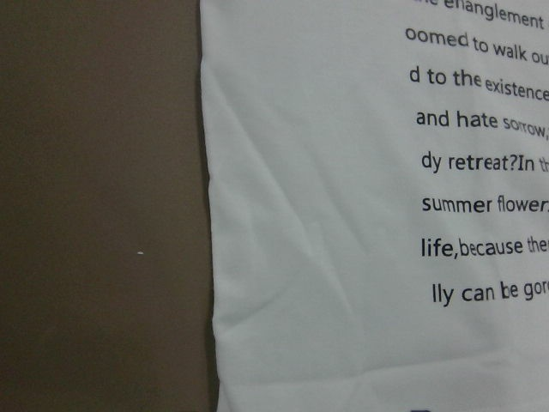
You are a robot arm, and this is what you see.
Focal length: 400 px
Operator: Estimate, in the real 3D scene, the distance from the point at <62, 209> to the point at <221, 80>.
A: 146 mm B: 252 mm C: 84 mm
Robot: C
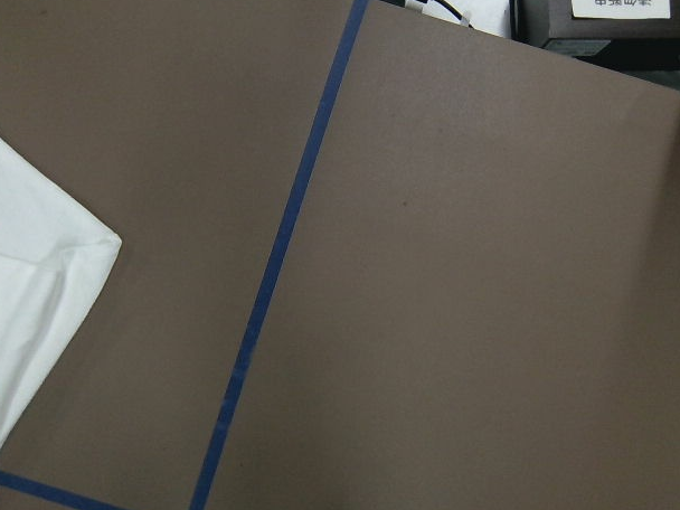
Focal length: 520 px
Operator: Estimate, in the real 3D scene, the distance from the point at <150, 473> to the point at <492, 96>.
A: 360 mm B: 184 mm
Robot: A
